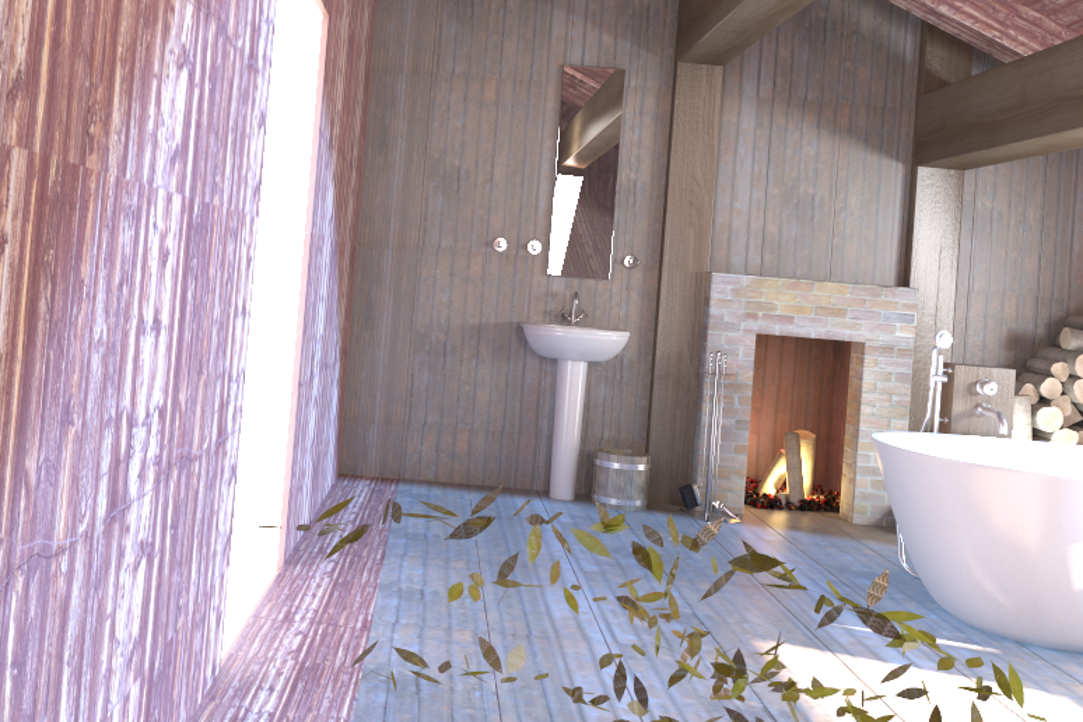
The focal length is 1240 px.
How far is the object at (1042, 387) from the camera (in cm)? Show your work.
Edge pixels: (1016, 380), (1063, 390)
Physical size ≈ 25.6 cm
Size in the image = √((1063 − 1016)² + (390 − 380)²) = 48 px
Depth = focal length × physical size / size in the image = 1240 × 25.6 / 48 = 661.3 cm
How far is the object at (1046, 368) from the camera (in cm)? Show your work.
Edge pixels: (1028, 360), (1069, 374)
Physical size ≈ 23.4 cm
Size in the image = √((1069 − 1028)² + (374 − 360)²) = 43 px
Depth = focal length × physical size / size in the image = 1240 × 23.4 / 43 = 674.8 cm
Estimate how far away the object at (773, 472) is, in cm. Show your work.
Edge pixels: (784, 453), (759, 494)
Physical size ≈ 28.5 cm
Size in the image = √((784 − 759)² + (494 − 453)²) = 48 px
Depth = focal length × physical size / size in the image = 1240 × 28.5 / 48 = 736.2 cm
